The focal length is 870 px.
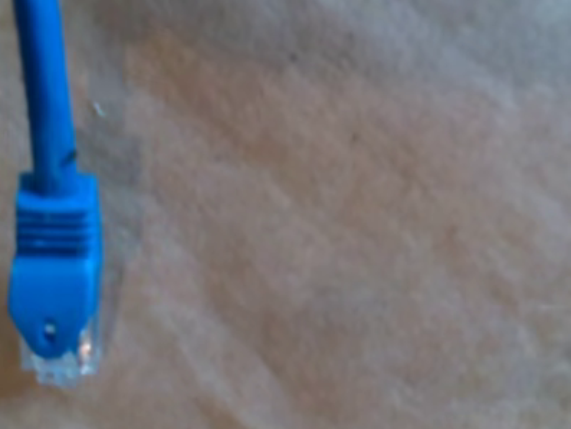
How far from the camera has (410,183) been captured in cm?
17.8

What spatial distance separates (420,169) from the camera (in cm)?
17.8

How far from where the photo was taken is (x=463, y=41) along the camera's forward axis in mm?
175

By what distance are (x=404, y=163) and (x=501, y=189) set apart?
0.020m

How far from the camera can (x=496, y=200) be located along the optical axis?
0.179 m

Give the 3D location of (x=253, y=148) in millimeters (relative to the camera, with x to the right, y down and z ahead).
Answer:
(-6, -13, 177)

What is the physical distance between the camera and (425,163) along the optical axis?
178 mm

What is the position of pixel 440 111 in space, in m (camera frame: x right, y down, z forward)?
(0.031, -0.021, 0.176)

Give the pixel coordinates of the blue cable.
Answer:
(38, 32)

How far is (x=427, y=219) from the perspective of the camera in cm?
18.0

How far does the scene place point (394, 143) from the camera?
0.177m

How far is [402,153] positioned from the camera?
0.581 feet
